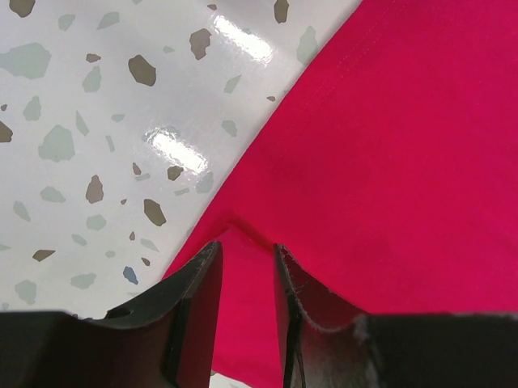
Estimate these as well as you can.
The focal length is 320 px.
So is the pink cloth at 380,171 left of the fingers, or right of them?
Answer:
The pink cloth at 380,171 lies to the gripper's right.
Is the pink cloth at 380,171 beyond where the jaws end up after a 10 centimetres advance along their pointing direction? Answer yes or no.
Answer:
No.
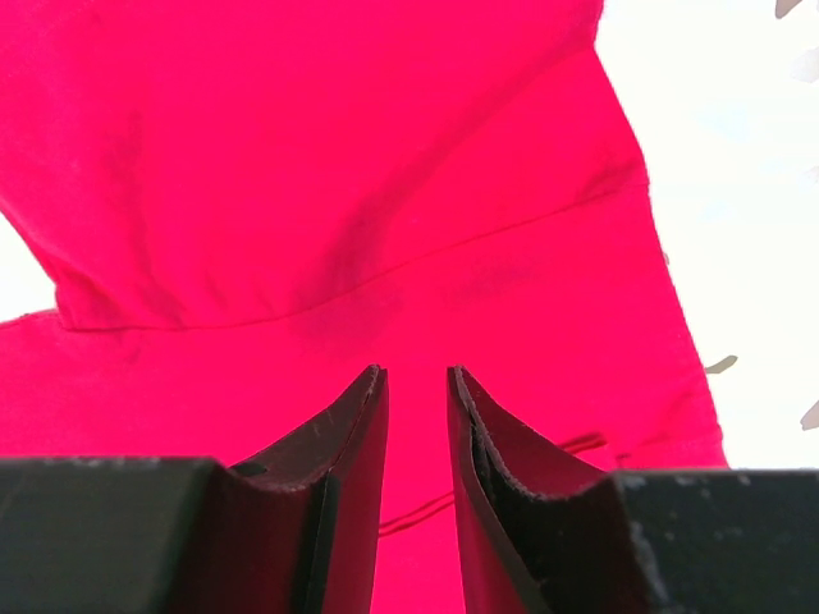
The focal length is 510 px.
So is the crimson-pink cloth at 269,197 left of the fingers, or right of them?
Answer:
The crimson-pink cloth lies to the gripper's left.
Is the crimson-pink cloth beyond where the jaws end up after a 10 centimetres advance along their pointing direction? Answer yes or no.
Answer:
No.
